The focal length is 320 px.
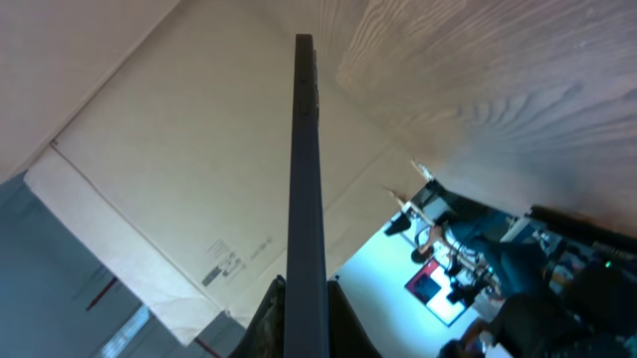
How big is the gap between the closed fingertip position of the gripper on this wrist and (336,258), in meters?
0.854

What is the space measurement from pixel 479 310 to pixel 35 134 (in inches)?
108.18

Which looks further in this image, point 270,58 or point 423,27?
point 270,58

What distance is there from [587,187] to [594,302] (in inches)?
4.60

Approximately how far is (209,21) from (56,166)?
581 mm

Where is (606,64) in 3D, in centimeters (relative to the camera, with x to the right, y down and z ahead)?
(17.6, -6.9, 19.4)

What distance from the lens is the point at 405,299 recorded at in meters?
3.349

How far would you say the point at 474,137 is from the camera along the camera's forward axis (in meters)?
0.436

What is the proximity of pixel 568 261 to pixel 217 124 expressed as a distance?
787 millimetres

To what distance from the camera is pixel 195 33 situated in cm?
83.6

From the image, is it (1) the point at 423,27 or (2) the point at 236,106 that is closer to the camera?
(1) the point at 423,27

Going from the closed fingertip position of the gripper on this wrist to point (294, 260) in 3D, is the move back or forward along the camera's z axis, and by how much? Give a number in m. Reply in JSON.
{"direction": "back", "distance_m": 0.020}

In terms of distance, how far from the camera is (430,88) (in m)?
0.414

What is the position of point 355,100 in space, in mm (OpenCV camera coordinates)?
(102, -194, 818)

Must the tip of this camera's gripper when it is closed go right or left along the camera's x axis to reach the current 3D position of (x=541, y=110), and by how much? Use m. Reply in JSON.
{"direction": "right", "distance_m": 0.196}

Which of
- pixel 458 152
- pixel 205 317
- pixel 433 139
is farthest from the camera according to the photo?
pixel 205 317

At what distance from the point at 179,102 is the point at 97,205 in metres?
0.378

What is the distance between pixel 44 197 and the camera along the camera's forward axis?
35.43 inches

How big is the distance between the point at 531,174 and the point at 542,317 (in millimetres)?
165

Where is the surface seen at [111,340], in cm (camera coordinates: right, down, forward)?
(-171.4, 137.3, 269.0)

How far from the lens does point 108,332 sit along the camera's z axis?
2.906 metres

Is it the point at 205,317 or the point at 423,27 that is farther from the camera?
the point at 205,317

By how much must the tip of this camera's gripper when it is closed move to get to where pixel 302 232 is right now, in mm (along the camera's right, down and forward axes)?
(-3, -21, -15)

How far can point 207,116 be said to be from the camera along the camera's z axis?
2.844ft

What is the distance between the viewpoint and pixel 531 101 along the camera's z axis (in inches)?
10.90

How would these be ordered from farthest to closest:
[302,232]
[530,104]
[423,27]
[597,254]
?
[597,254] → [423,27] → [530,104] → [302,232]

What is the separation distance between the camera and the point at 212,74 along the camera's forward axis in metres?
0.852
